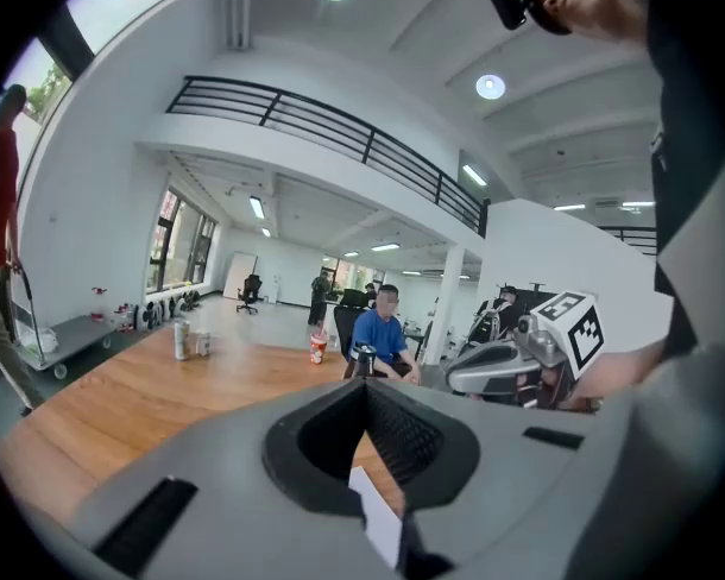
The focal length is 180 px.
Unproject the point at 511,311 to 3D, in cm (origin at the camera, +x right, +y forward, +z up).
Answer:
(241.8, 240.6, -36.3)

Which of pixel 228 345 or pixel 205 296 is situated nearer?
pixel 228 345

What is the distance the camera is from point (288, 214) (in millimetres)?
4113

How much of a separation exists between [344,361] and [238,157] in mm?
2471

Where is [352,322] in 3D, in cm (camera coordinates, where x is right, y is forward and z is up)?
(-8.7, 153.1, -28.4)

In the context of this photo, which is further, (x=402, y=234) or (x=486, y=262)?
(x=402, y=234)

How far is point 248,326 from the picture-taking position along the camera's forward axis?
3.49m

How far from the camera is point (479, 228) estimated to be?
3547mm

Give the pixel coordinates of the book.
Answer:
(378, 518)

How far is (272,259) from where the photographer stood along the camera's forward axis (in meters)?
5.43

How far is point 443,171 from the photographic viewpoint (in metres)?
2.94

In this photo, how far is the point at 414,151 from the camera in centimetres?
257.5

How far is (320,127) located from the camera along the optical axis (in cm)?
198.5

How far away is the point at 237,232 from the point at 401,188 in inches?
214.05

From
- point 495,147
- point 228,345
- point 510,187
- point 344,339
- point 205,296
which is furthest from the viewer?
point 205,296

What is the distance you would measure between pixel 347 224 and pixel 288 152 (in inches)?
92.34

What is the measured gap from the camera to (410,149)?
254.3 cm

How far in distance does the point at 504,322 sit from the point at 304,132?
13.694ft
